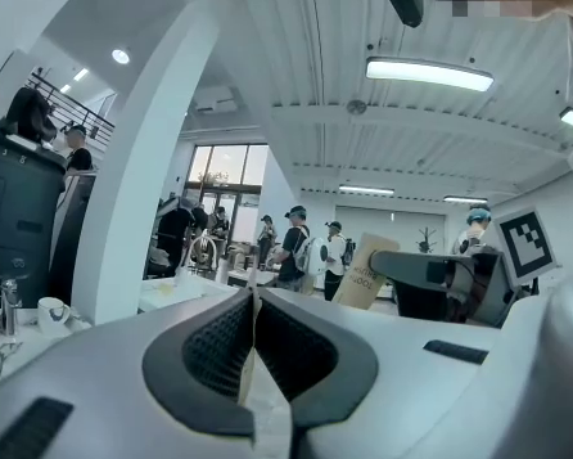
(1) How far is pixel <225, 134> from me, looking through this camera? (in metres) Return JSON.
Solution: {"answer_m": 5.944}
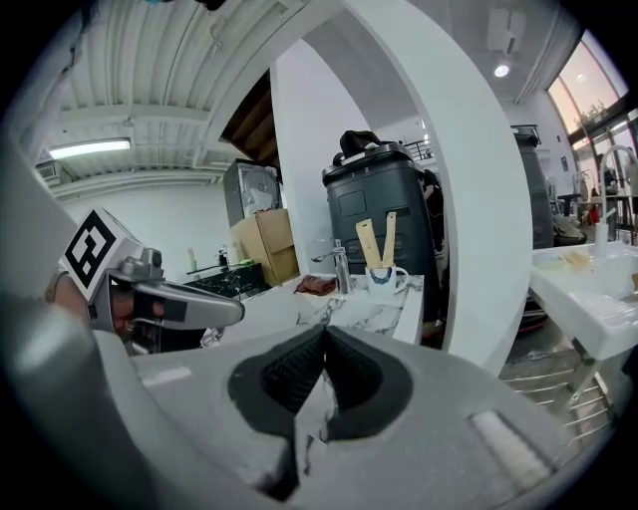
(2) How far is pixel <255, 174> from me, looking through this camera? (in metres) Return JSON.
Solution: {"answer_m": 1.603}
